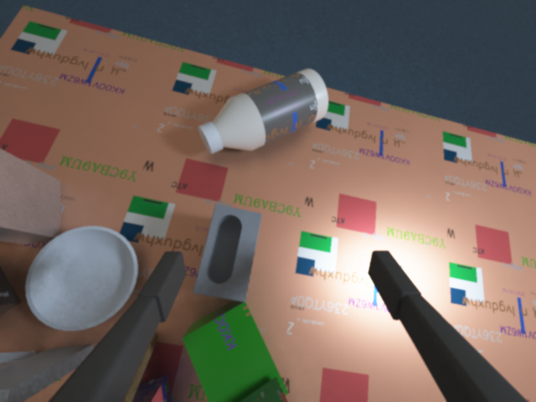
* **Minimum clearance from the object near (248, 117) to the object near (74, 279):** 11.4 centimeters
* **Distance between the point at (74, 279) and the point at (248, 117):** 21.8 centimeters
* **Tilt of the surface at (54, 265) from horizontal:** 41 degrees
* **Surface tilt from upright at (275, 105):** 69 degrees
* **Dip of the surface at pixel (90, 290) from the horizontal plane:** 0 degrees
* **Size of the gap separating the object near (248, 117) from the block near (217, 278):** 6.4 centimeters
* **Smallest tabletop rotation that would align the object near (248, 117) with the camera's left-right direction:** 31 degrees
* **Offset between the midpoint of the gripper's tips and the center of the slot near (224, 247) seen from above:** 3.4 centimeters
